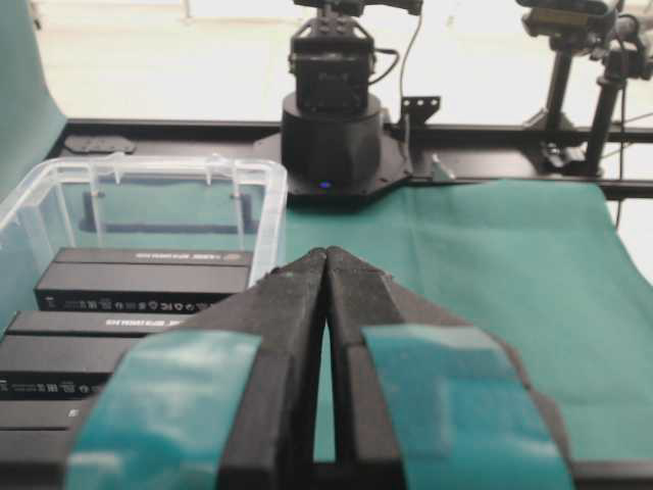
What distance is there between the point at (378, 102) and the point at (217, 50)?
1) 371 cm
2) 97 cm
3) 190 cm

3)

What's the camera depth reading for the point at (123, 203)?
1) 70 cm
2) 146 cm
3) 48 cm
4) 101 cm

3)

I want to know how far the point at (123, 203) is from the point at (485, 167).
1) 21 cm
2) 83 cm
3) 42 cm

3)

